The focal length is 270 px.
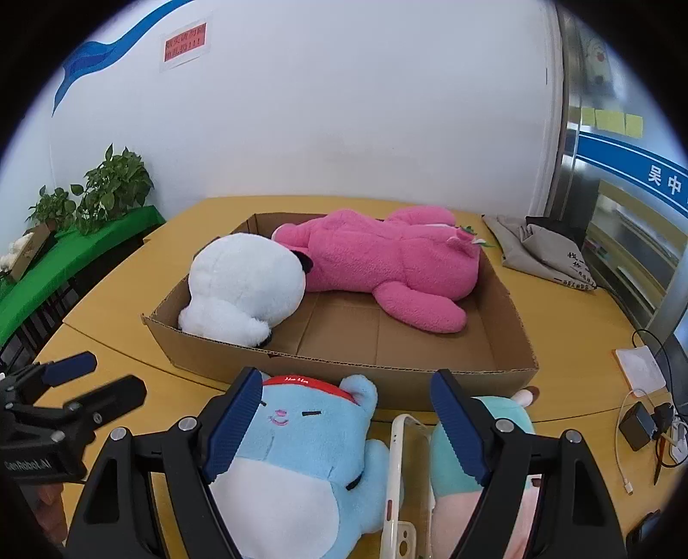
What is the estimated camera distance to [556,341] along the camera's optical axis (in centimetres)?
34.4

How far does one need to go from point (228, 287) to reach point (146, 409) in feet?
0.633

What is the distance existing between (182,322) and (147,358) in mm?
97

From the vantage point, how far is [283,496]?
0.420 feet

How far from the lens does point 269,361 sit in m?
0.230

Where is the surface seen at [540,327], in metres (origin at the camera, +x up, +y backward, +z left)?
(-0.053, -0.372, -0.344)

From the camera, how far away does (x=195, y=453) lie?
0.198 feet

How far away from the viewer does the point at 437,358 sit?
319 millimetres

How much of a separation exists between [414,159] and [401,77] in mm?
293

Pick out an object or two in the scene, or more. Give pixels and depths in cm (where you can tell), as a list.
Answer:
- white plush (241,288): 27.6 cm
- grey cloth bag (542,254): 51.2 cm
- clear phone case (409,464)
- shallow cardboard box (511,318): 28.7 cm
- teal-and-pink plush (447,473): 15.7 cm
- red headband (312,384): 20.1 cm

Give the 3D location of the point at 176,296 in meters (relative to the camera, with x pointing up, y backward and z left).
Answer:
(0.002, -0.305, 0.228)

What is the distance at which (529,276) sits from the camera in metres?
0.508

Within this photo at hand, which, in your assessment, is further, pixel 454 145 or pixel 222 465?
pixel 454 145

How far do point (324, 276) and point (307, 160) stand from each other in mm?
635

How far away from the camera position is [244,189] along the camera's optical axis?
917mm

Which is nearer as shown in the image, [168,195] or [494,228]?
[494,228]

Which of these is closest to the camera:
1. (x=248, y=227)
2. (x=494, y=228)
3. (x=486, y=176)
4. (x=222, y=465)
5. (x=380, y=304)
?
(x=222, y=465)

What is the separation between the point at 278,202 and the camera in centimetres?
83.5
